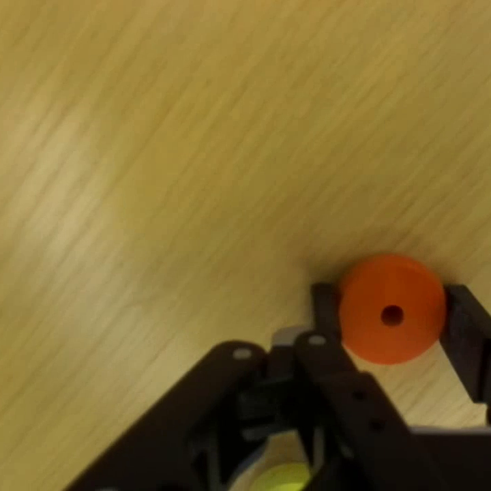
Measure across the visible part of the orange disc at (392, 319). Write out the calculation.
True size ≈ 3.6 cm
Edge pixels: (392, 254), (392, 363)
Size in pixels = 363 − 254 = 109 px
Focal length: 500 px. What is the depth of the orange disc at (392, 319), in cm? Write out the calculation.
Depth = focal length × true size ÷ size in pixels = 500 × 3.6 ÷ 109 = 16.5 cm
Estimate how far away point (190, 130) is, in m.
0.152
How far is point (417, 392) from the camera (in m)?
0.185
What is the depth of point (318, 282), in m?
0.169
